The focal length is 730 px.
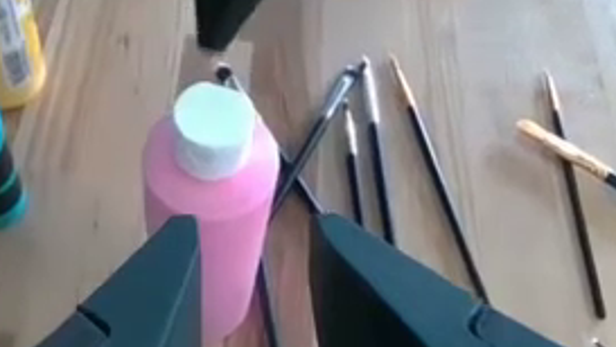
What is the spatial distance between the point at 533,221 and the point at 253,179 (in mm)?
224

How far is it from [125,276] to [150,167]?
17.5cm

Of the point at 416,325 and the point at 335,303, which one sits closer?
the point at 416,325

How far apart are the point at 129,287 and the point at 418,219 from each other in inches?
13.74

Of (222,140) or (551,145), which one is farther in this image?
(551,145)

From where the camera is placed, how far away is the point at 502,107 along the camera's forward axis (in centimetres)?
46.7

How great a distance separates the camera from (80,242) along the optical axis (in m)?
0.38

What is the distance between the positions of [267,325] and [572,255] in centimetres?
17.1

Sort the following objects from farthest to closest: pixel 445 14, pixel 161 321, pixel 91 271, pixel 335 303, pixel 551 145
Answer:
pixel 445 14
pixel 551 145
pixel 91 271
pixel 335 303
pixel 161 321

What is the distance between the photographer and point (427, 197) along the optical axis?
0.43m

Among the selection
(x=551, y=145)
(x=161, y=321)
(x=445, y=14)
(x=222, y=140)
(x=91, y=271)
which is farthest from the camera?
(x=445, y=14)

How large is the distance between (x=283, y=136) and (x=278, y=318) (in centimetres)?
11.1

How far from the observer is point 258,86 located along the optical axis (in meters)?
0.45

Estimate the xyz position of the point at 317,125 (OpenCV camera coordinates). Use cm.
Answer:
(0.4, -2.9, 43.5)

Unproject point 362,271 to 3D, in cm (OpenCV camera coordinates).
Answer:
(0.6, 1.1, 8.6)

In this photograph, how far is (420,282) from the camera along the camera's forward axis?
0.09m

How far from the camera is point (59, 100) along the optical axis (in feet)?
1.39

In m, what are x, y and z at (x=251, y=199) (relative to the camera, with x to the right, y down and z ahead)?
(-0.020, 0.009, 0.256)

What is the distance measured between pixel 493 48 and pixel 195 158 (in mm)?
307

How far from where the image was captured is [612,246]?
427 mm

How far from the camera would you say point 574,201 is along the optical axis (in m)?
0.44

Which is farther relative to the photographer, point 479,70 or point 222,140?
point 479,70

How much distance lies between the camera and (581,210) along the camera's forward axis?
0.43 metres
